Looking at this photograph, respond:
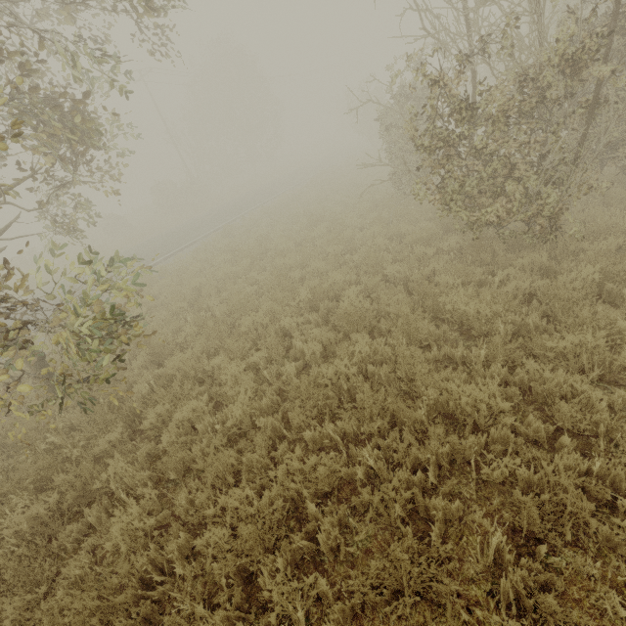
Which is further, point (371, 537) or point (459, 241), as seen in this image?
point (459, 241)

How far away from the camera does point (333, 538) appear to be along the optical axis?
10.2 feet

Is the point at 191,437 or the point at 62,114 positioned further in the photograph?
the point at 62,114

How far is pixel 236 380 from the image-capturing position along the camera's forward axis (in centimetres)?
553

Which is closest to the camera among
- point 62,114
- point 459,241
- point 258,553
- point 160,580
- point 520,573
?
point 520,573

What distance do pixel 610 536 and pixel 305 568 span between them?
2.70 m

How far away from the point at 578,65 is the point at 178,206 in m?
32.9

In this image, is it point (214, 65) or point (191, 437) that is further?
point (214, 65)

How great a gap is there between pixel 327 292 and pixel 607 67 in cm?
586

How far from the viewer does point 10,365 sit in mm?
3926

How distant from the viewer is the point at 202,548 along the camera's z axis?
3381 millimetres

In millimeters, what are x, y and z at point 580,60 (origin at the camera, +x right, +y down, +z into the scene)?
(4010, -3790, 4691)

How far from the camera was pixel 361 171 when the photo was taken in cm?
2131

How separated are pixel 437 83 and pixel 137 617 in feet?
25.2

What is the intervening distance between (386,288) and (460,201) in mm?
2360

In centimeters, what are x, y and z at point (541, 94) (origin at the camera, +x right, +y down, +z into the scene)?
(385, -368, 527)

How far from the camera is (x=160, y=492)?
4.38 m

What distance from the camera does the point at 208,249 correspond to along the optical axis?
13789 millimetres

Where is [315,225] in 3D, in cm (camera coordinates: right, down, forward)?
(10, -365, 1304)

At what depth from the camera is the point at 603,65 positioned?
4.57 m

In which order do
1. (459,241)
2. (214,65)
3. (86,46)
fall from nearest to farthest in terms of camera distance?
(86,46) → (459,241) → (214,65)

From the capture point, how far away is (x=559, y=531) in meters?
2.68
